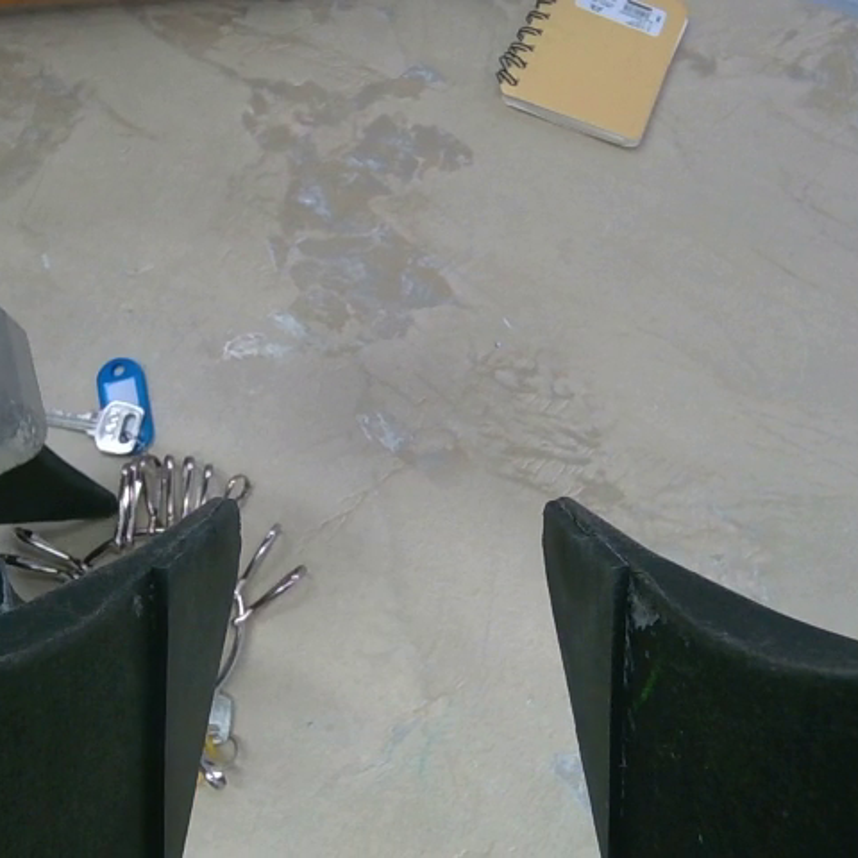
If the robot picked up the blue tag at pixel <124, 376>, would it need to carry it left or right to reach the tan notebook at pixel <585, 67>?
right
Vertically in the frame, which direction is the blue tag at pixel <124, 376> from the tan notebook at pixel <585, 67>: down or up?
down
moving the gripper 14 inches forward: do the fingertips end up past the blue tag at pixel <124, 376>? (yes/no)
yes
